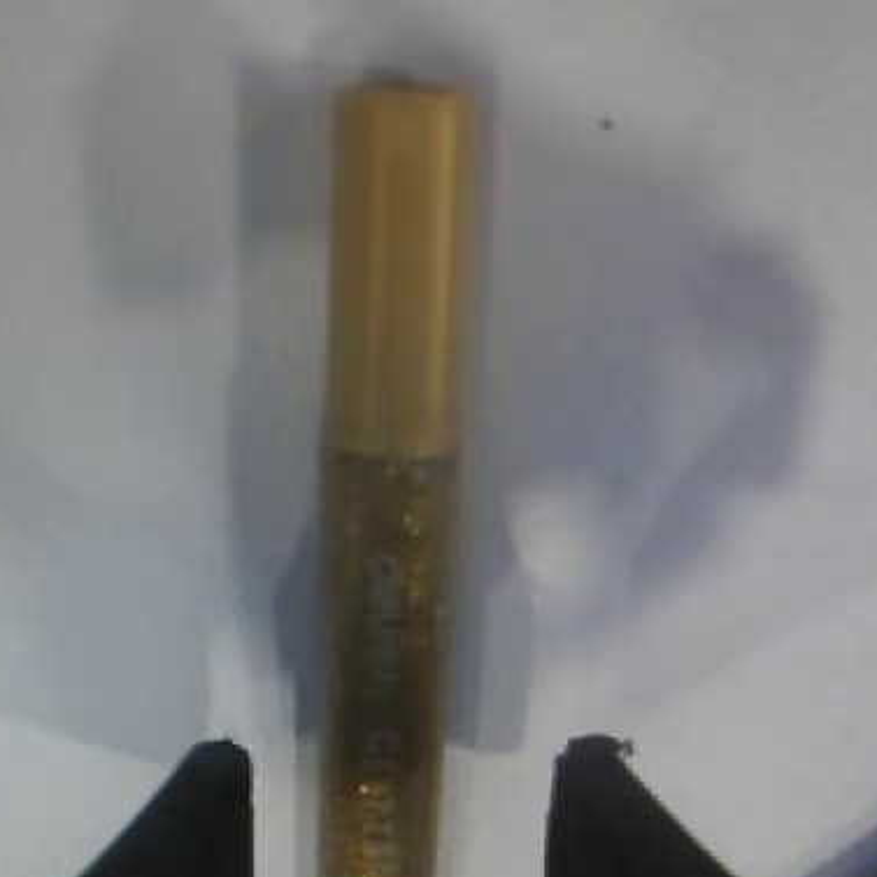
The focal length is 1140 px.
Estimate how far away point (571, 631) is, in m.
0.128
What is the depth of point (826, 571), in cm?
12.6
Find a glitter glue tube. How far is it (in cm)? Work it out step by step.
Position in the image: (389, 475)
Endpoints: (321, 597), (449, 602)
Apparent size = sqrt((449 - 321)^2 + (602 - 597)^2) = 128 px
Actual size ≈ 1.3 cm
Depth = focal length * actual size / apparent size = 1140 * 1.3 / 128 = 11.6 cm
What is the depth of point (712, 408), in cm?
11.8
